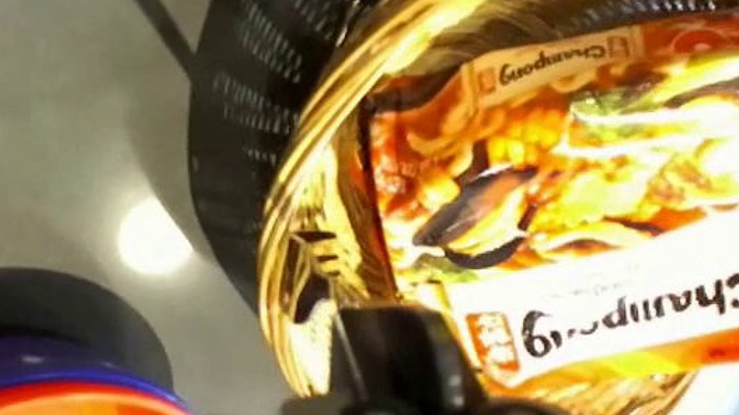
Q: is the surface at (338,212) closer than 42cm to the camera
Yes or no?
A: Yes.
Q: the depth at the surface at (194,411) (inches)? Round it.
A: In camera coordinates, the surface at (194,411) has a depth of 15in.
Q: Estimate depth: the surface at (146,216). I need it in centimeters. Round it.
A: The surface at (146,216) appears at a camera distance of 32cm.
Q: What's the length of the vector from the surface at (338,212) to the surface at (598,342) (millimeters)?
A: The distance separating the surface at (338,212) and the surface at (598,342) is roughly 95mm.
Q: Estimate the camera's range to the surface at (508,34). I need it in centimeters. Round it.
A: In this image, the depth of the surface at (508,34) is roughly 30cm.
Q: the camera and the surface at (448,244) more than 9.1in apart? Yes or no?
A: Yes.
